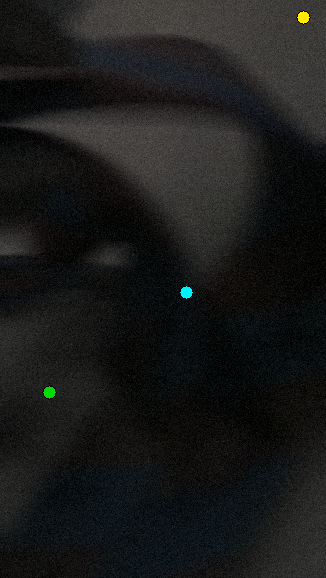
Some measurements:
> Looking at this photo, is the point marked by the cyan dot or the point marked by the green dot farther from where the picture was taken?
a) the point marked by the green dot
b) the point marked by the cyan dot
a
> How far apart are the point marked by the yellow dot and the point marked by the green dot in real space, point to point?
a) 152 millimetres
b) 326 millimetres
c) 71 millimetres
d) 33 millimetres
a
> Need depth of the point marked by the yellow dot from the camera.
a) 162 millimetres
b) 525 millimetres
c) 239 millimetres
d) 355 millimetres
c
